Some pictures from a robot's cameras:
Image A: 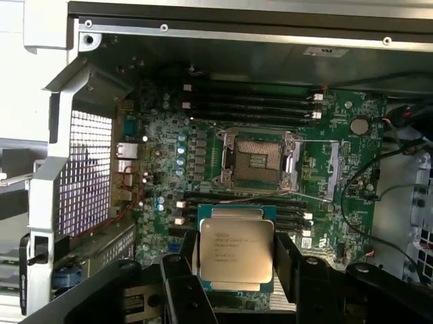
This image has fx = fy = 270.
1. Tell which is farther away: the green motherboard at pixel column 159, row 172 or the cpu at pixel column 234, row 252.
green motherboard
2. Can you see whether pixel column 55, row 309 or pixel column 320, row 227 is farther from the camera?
pixel column 320, row 227
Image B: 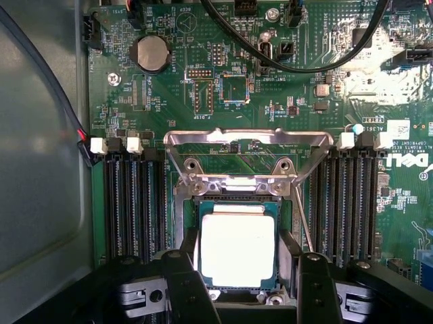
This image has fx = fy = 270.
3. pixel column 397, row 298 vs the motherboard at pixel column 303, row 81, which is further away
motherboard at pixel column 303, row 81
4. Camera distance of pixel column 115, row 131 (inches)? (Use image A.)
11.8
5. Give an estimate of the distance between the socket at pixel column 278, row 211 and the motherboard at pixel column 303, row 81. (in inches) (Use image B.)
3.1
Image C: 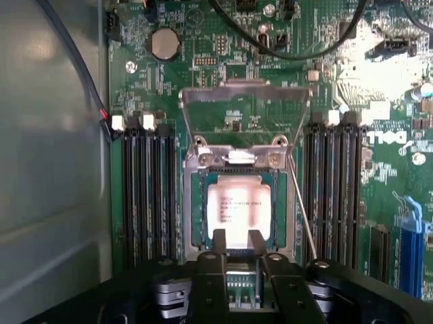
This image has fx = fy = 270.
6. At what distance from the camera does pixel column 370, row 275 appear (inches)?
7.3
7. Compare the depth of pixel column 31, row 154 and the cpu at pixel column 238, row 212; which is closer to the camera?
pixel column 31, row 154
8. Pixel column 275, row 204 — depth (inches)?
7.2
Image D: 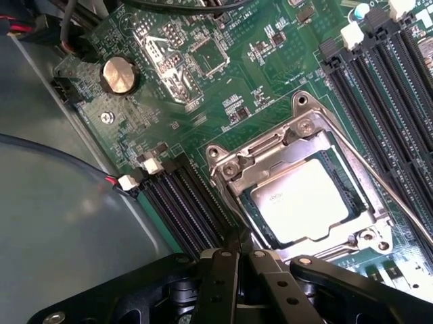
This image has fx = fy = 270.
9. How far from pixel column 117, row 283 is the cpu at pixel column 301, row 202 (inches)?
4.0
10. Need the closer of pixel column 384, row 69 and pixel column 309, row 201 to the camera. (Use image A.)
pixel column 384, row 69
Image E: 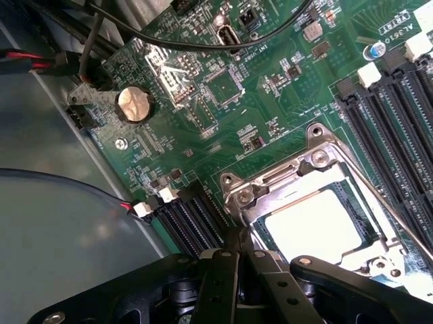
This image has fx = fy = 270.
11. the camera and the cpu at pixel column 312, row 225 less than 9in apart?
yes
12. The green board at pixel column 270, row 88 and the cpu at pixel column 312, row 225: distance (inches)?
3.1
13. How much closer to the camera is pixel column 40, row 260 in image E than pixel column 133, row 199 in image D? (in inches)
2.3
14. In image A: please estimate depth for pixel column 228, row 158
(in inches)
12.7
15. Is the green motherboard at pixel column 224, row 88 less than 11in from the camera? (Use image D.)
yes
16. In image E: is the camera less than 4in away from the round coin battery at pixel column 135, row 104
no
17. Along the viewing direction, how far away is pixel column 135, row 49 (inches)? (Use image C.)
7.3
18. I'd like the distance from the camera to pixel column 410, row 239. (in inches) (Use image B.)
6.3
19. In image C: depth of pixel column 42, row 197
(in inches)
4.9
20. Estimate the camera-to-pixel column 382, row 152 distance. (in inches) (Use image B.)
5.6
